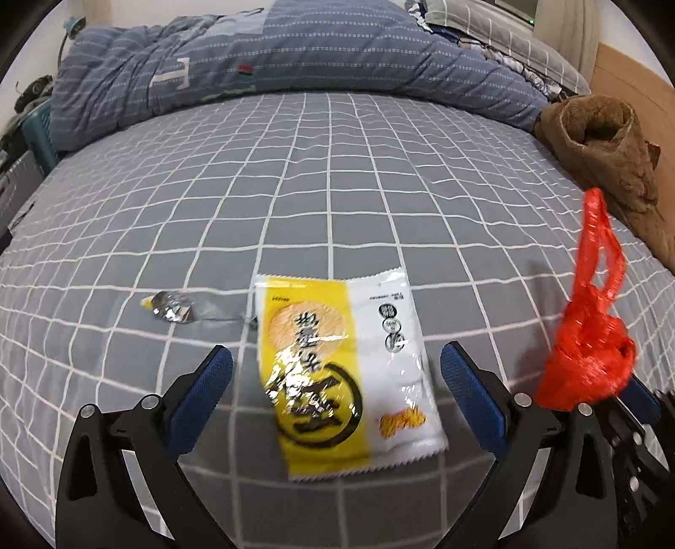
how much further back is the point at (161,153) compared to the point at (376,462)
214 mm
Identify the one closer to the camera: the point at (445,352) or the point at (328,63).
The point at (445,352)
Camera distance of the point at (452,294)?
157 mm
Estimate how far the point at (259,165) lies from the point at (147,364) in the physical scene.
228 mm
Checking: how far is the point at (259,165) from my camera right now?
261 mm
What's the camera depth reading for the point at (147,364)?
117 mm
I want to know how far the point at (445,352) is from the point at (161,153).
445 mm
